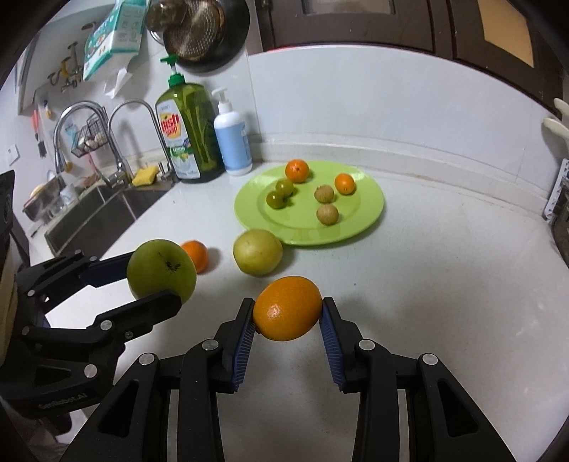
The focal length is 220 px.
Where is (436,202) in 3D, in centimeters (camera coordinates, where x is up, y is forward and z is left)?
(7.2, 30.7, -25.3)

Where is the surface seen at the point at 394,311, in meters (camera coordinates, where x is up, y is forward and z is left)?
(-0.066, 0.189, -0.105)

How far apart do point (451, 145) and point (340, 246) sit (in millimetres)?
319

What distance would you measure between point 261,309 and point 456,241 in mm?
284

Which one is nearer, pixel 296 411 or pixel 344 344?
pixel 344 344

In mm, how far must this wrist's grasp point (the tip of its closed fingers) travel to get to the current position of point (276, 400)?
93

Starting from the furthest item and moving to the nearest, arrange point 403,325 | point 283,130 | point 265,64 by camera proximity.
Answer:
point 283,130, point 265,64, point 403,325

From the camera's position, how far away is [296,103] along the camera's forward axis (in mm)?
370

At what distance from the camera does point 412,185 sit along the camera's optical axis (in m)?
0.347

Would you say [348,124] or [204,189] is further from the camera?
[204,189]

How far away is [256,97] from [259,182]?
204 mm

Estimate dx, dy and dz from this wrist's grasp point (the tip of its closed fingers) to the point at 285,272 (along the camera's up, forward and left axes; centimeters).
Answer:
(0.5, 11.3, 0.3)

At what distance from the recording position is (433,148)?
12.77 inches

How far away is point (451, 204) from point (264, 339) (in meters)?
0.359

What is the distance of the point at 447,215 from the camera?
0.279m

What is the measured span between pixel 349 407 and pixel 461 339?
12.8 cm

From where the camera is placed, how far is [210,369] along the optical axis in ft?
0.221

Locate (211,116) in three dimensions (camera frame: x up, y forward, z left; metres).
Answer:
(0.262, 0.374, 0.156)

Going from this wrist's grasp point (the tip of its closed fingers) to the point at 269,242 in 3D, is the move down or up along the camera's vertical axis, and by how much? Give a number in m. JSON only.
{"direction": "up", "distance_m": 0.039}

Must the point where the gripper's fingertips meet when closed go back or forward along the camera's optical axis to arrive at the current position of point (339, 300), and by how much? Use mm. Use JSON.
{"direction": "forward", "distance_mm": 79}

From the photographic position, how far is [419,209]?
0.295 m

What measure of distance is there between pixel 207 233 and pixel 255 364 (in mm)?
205

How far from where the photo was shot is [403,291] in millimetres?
203

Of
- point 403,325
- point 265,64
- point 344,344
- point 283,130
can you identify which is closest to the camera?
point 344,344

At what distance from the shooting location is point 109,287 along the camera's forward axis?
251mm

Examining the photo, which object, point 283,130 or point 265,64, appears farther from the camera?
point 283,130

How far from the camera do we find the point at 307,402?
0.465ft
